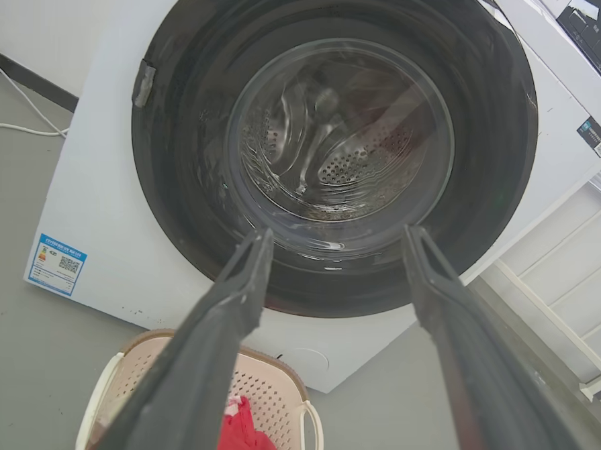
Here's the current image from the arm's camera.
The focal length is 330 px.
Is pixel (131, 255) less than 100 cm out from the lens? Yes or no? Yes
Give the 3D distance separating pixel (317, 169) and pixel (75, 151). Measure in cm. 31.9
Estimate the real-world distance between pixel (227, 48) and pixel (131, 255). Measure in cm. 34.6
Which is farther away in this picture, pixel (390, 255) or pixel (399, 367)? pixel (399, 367)
